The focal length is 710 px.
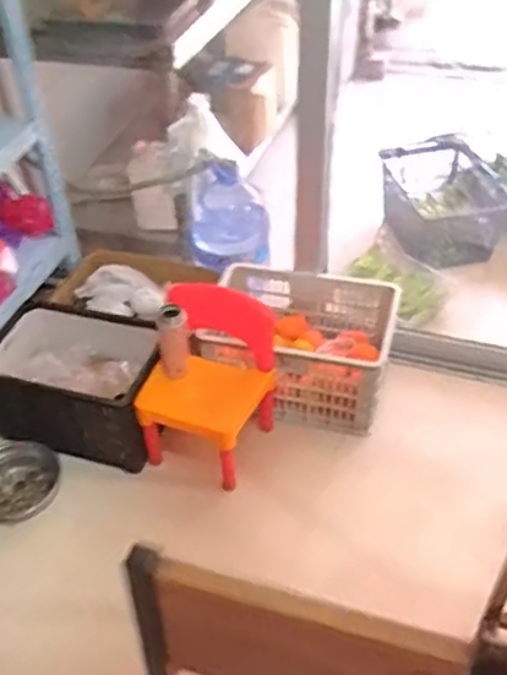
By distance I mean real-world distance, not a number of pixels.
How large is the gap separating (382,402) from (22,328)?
37.27 inches

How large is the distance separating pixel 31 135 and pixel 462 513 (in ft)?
4.387

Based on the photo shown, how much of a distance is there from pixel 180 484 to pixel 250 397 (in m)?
0.300

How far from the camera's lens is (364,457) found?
68.10 inches

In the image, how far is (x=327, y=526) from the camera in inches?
63.92

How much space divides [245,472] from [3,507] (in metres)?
0.594

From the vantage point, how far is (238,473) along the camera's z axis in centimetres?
175.8

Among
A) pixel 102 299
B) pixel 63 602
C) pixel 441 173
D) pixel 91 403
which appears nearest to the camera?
pixel 63 602

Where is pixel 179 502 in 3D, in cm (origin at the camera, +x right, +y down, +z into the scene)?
(-17.7, 39.6, 167.8)

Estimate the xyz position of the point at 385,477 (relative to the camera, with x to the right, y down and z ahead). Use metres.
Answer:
(0.306, 0.327, 1.670)

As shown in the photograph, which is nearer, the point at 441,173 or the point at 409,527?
the point at 409,527

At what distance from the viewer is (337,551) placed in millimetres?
1563

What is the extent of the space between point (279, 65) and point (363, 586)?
5.970ft

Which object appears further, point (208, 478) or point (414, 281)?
point (414, 281)

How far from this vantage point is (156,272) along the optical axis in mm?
2159

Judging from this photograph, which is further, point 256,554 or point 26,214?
point 26,214

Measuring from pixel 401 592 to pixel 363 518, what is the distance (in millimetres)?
190

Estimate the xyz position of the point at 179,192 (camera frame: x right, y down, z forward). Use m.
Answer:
(-0.212, -0.408, 2.043)

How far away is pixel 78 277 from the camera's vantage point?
197.3 cm

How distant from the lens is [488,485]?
1.545m

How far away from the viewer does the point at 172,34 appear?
5.653 feet

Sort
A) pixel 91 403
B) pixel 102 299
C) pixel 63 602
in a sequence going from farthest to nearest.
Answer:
pixel 102 299
pixel 91 403
pixel 63 602

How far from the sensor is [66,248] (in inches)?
78.13
